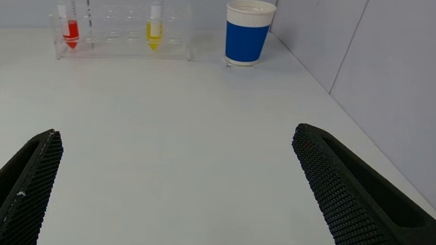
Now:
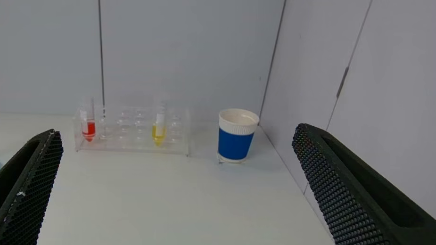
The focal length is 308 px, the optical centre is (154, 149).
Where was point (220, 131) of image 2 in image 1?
[229, 25]
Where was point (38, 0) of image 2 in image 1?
out of view
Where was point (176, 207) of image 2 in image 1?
[178, 109]
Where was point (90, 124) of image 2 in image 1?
[72, 24]
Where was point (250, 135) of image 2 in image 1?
[265, 28]
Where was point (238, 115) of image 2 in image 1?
[251, 5]
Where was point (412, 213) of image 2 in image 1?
on the gripper
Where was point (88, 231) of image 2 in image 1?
[70, 134]
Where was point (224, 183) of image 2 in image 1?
[234, 85]
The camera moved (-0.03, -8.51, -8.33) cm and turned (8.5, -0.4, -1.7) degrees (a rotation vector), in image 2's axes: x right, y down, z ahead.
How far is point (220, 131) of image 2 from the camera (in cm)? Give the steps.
Match in image 1: (229, 25)
Lens distortion: small
Without the rotation = (229, 25) rotated by (-8.5, 0.4, 1.7) degrees = (231, 77)
Shift in y = 77 - 131 = -54 px
Pixels from centre = 77 - 149 = -72 px
Depth = (focal length * move down - pixels from centre * move ahead) / shift = (308 * (-8.51) - (-72) * (-8.33)) / (-54) = (-2621.08 - 599.76) / (-54) = -3220.84 / (-54) = 59.6 cm
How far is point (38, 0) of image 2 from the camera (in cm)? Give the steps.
Match in image 1: out of view, so can't triangulate
Depth by eye ≈ 65.6 cm
